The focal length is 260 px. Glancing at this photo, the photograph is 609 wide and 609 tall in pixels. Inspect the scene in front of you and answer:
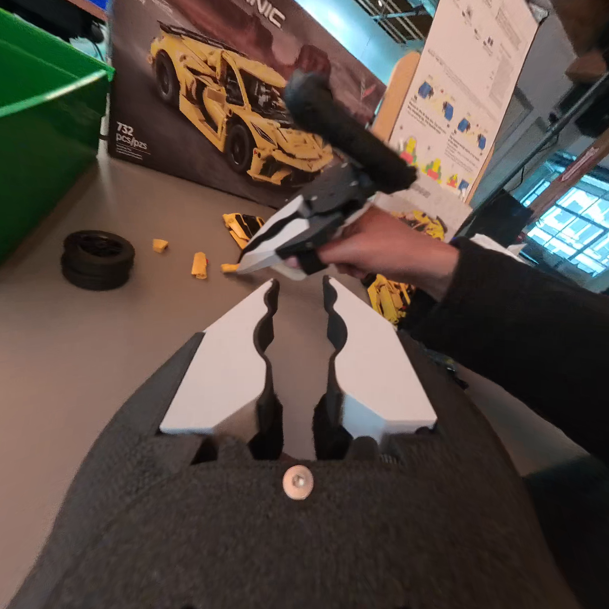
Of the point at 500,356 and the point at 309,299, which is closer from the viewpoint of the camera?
the point at 500,356

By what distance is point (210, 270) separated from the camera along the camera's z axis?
0.285 meters

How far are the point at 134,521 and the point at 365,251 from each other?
0.235 meters

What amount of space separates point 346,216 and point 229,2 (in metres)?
0.320

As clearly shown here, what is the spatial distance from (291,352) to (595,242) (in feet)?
23.947

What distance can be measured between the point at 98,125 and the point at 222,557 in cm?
42.9

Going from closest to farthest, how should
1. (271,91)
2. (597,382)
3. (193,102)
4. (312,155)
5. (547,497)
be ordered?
(597,382) < (547,497) < (193,102) < (271,91) < (312,155)

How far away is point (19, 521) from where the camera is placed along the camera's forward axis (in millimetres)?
108

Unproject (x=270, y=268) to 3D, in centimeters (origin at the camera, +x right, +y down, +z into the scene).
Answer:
(-4.6, -4.8, 34.6)

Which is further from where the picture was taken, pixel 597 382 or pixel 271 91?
pixel 271 91

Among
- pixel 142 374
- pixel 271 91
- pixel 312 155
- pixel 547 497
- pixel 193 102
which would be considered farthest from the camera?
pixel 312 155

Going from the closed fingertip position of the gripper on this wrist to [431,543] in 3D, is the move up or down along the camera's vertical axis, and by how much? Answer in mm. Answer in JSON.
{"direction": "down", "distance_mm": 54}

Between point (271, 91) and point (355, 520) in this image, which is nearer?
point (355, 520)

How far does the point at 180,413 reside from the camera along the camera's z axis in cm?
6.6

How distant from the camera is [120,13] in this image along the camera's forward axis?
0.277 meters

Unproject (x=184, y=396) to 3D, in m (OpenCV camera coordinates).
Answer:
(-0.033, 0.025, 0.070)

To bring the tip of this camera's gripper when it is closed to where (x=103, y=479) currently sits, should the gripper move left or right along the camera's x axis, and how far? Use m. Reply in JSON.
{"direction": "left", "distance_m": 0.042}

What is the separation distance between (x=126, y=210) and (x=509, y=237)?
1955 mm

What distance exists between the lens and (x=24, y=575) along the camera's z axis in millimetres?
100

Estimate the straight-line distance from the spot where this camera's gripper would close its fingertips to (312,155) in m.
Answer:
0.413

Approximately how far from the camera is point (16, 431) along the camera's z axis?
0.127 meters

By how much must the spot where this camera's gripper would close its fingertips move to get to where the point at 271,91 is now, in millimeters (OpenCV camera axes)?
(-49, -302, 227)

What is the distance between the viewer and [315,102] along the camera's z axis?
171mm

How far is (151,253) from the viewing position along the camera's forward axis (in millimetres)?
259

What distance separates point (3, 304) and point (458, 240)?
0.365 m

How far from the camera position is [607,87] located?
3.818 metres

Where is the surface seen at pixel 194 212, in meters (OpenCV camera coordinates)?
(-0.153, -0.128, 0.356)
